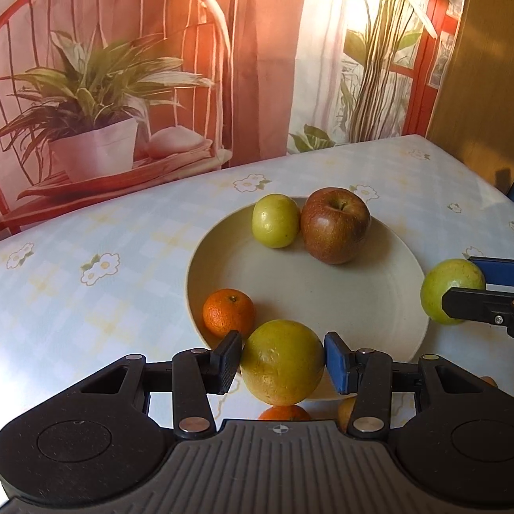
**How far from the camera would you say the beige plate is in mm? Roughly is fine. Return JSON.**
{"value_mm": 245}

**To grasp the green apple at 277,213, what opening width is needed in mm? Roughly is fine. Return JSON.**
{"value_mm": 41}

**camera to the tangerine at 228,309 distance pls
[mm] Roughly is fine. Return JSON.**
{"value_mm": 194}

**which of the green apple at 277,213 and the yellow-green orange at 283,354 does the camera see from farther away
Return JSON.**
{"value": "green apple"}

